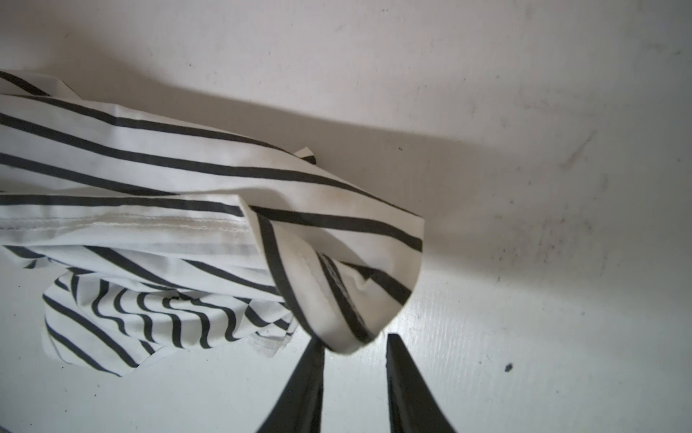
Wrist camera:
What's the camera depth reading for the spot at (575, 366) in centimetres? -> 13.1 centimetres.
What's the camera depth reading for the spot at (609, 242) in centimetres? -> 12.3 centimetres.
What's the camera depth reading for the spot at (460, 417) in centimetres? -> 14.8 centimetres.
What's the camera depth reading for the spot at (505, 384) in centimetres? -> 14.1 centimetres.
What's the camera depth reading for the spot at (590, 71) in centimetres? -> 12.0 centimetres.
